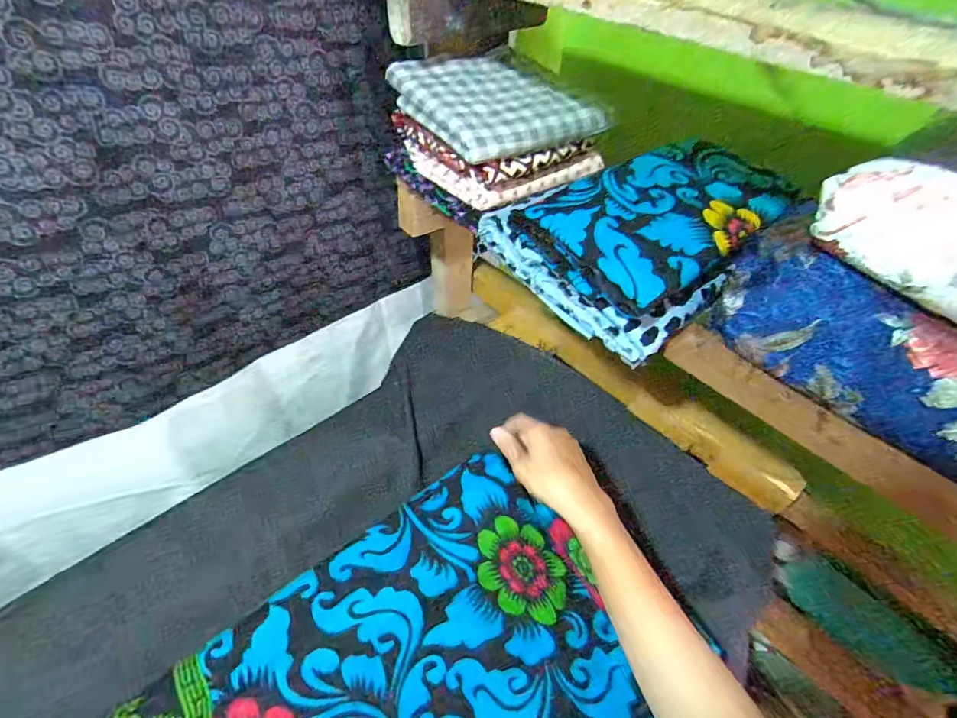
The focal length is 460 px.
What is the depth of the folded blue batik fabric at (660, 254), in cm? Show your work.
Endpoints: (717, 145), (566, 324)
Actual span ≈ 23.1 cm
Span in the image = √((717 − 566)² + (324 − 145)²) = 234 px
Depth = focal length × actual span ÷ span in the image = 460 × 23.1 ÷ 234 = 45.4 cm
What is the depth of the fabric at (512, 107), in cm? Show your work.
Endpoints: (386, 70), (609, 125)
Actual span ≈ 24.9 cm
Span in the image = √((609 − 386)² + (125 − 70)²) = 230 px
Depth = focal length × actual span ÷ span in the image = 460 × 24.9 ÷ 230 = 49.8 cm
